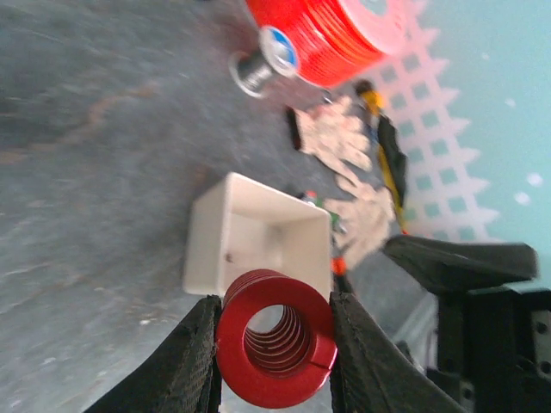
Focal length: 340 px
pixel (x=528, y=98) depth value ... 0.580 m
range to pixel (x=415, y=345) ... 0.585 m
pixel (x=391, y=158) depth estimate ... 0.703 m
pixel (x=416, y=126) camera depth ... 0.708 m
